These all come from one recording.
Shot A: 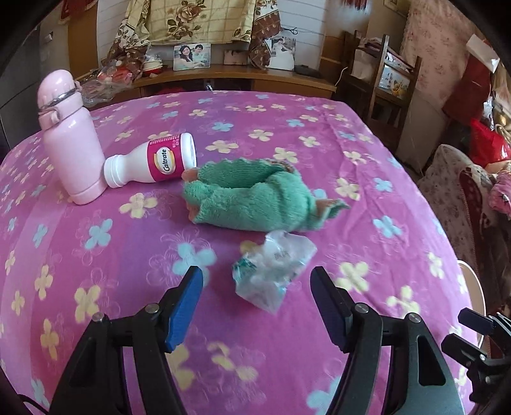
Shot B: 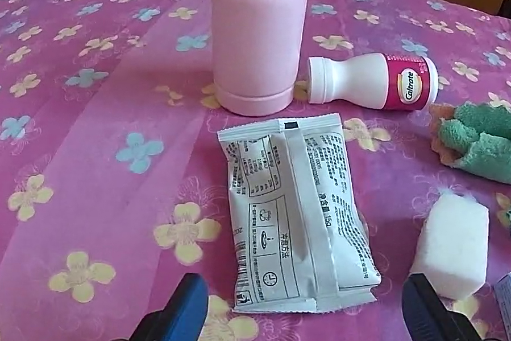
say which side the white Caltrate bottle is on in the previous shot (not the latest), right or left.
left
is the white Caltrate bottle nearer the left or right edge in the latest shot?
right
